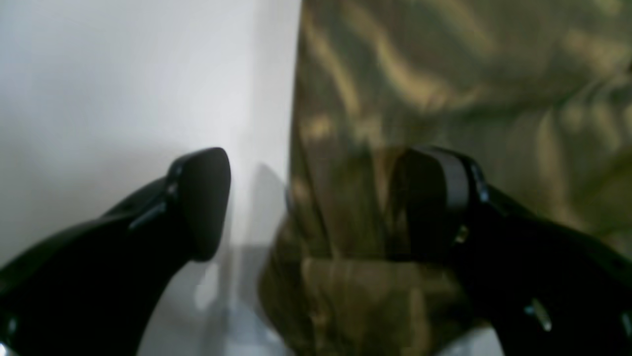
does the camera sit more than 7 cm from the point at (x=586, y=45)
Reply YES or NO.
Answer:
YES
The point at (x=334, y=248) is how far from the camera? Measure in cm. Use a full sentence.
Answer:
Measured from the camera, the point at (x=334, y=248) is 10.5 cm away.
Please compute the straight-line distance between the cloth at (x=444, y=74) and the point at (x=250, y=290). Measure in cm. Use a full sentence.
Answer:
distance from the cloth at (x=444, y=74) to the point at (x=250, y=290) is roughly 13.0 cm
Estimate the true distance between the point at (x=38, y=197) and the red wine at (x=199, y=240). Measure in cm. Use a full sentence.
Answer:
I can't tell, because I don't see any red wine.
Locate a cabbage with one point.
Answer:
I can't find the cabbage in this picture.
